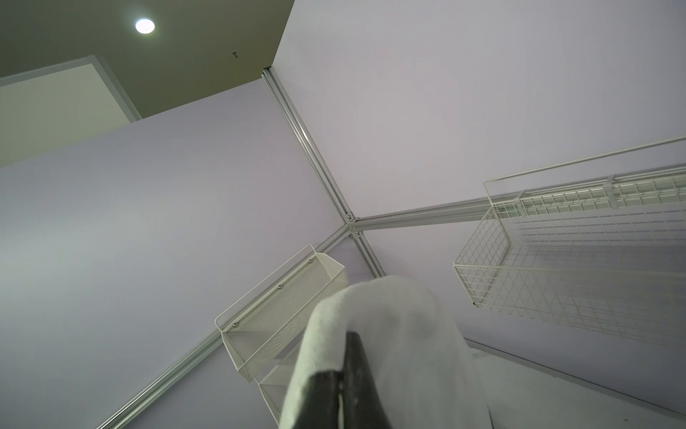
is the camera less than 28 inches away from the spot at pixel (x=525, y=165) Yes
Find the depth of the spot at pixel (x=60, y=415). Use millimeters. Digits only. 479
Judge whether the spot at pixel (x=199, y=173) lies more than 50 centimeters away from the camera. Yes
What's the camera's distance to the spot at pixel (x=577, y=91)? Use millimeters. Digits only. 288
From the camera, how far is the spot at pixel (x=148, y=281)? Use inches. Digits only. 22.3
